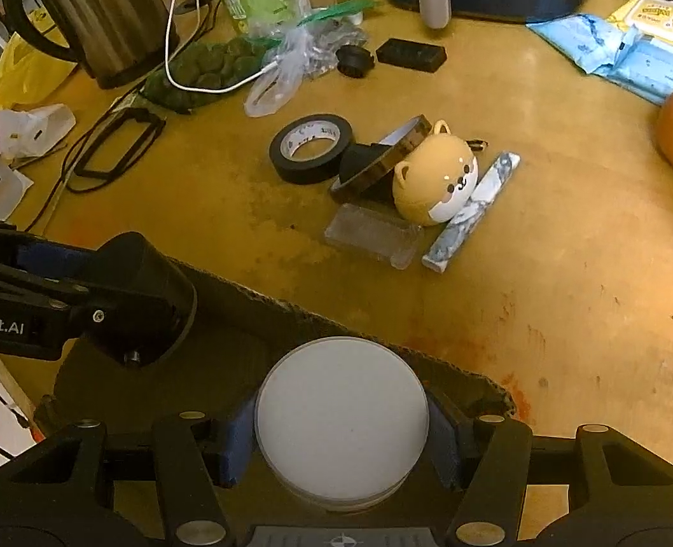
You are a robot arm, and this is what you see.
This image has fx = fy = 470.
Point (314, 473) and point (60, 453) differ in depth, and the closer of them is point (60, 453).
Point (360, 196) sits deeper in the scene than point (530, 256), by 5 cm.
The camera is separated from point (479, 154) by 36 cm.
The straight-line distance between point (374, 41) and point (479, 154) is 24 cm.
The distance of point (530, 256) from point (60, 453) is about 29 cm.
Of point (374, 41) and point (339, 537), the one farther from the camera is point (374, 41).
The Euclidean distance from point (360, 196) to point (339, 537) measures 31 cm.
